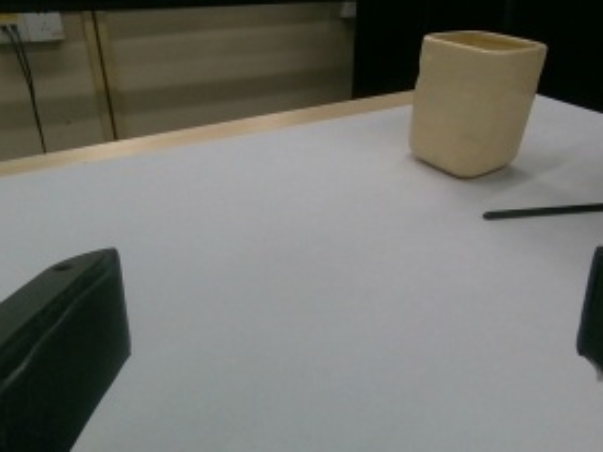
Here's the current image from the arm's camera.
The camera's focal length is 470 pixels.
From the spot at pixel column 66, row 177 to the thin black brush at column 575, row 208 it is 0.414 meters.
The camera is separated from the thin black brush at column 575, row 208 by 0.374 meters.
The direct distance between the spot at pixel column 558, row 127 and the cup at column 477, row 103 works out to 0.234 meters.
From the lens, the cup at column 477, row 103 is about 0.380 meters away.
